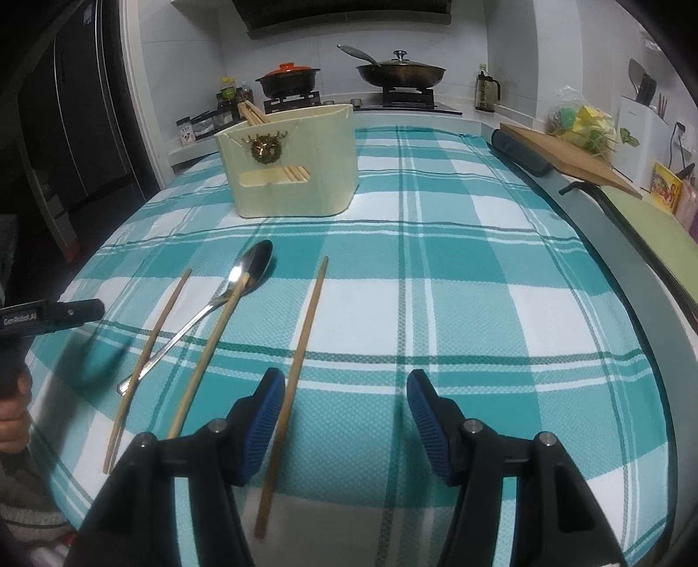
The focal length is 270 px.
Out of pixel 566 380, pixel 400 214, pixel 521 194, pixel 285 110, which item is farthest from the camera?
pixel 285 110

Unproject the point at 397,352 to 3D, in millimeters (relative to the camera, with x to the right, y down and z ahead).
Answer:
(35, 34, 175)

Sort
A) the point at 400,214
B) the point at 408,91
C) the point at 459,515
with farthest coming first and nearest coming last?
the point at 408,91 > the point at 400,214 > the point at 459,515

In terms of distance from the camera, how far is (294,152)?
25.3 cm

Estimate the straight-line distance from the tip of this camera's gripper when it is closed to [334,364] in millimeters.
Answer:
45

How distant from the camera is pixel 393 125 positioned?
1.962 ft

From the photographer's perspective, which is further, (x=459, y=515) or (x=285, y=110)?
(x=285, y=110)

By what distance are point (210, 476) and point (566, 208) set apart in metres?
0.44

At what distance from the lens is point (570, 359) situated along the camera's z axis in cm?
14.6

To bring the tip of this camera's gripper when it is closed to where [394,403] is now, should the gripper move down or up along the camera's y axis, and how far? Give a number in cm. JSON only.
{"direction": "down", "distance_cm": 2.4}

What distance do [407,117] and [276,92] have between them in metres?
0.53

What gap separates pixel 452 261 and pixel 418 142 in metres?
0.45

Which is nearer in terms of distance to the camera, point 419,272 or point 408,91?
point 419,272

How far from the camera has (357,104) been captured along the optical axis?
67.1 centimetres

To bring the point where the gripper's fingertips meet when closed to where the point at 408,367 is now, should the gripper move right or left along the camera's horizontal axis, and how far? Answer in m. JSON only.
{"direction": "right", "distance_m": 0.041}

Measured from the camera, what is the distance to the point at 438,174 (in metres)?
0.38

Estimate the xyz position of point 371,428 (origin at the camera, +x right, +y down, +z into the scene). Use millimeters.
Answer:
(15, 72, 141)

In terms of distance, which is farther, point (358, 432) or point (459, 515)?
point (358, 432)

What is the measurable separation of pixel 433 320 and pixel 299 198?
8.19 inches

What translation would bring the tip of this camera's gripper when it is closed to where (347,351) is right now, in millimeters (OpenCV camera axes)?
(1, -3, 50)

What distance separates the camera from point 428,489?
11.2 centimetres

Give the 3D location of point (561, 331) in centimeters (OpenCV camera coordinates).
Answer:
(17.6, 2.4, 16.4)

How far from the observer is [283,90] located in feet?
2.40

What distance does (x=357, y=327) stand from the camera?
193 mm

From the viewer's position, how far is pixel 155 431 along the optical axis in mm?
140

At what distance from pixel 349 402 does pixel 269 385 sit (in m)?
0.07

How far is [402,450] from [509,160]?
22.76 inches
